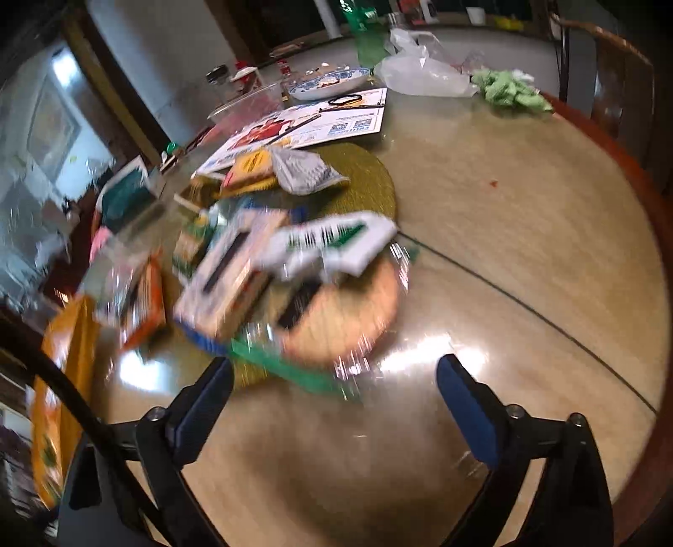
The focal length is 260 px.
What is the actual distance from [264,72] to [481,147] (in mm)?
1460

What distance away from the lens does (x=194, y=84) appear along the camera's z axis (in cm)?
110.7

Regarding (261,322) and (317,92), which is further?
(317,92)

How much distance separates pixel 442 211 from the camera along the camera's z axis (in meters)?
0.194

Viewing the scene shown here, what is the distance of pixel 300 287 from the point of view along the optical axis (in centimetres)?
14.1

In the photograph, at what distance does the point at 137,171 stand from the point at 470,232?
1.704ft

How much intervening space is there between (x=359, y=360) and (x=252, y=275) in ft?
0.285

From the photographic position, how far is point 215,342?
143mm

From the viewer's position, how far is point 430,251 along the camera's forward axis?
0.178 meters

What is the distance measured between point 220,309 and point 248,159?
20.6cm

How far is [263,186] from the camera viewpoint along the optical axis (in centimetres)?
23.9

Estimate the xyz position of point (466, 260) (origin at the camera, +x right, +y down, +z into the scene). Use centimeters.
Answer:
(9.3, -1.7, 16.5)

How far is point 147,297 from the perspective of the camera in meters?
0.186

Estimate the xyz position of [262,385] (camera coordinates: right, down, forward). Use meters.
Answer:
(-0.049, 0.070, 0.164)

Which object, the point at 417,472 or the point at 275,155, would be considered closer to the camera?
the point at 417,472

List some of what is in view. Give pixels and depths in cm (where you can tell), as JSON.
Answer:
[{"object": "green cloth", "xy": [509, 91]}, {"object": "blue-white plate", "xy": [332, 80]}, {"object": "round cracker packet", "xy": [349, 320], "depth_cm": 12.2}, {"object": "clear plastic bag", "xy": [421, 67]}]

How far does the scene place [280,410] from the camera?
151mm

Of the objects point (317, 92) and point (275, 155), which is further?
point (317, 92)
